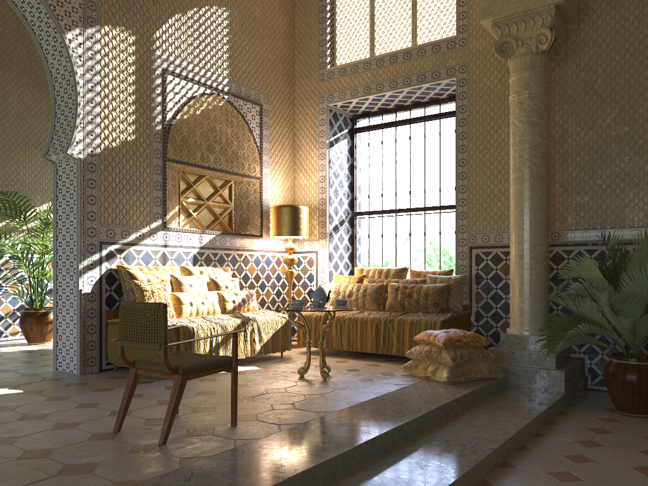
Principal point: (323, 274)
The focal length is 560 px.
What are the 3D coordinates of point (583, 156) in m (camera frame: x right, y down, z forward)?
(4.08, -1.85, 8.82)

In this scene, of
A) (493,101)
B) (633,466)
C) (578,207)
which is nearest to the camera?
(633,466)

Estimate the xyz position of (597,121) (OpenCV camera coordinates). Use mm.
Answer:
(4246, -2371, 8712)

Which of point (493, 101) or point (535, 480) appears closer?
point (535, 480)

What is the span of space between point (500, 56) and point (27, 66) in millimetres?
10165

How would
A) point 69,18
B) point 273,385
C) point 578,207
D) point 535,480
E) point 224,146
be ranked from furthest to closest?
1. point 224,146
2. point 578,207
3. point 69,18
4. point 273,385
5. point 535,480

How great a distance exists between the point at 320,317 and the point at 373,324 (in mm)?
1107

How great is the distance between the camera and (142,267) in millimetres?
8689

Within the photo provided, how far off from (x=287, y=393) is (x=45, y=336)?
7.11m

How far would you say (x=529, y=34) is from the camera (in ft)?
27.4

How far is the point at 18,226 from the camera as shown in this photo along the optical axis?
11644 millimetres

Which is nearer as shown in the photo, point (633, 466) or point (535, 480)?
point (535, 480)

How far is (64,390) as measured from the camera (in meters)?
7.01

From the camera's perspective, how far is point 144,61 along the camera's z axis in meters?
8.95

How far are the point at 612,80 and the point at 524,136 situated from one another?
1.67 meters

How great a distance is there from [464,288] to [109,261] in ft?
19.5

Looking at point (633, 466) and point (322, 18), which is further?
point (322, 18)

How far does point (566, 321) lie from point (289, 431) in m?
3.96

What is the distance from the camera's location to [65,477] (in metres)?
4.01

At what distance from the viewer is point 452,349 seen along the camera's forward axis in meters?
7.55

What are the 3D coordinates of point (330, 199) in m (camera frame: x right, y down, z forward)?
(0.14, -1.56, 11.74)

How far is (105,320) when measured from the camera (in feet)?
27.3

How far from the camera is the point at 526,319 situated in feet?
27.6
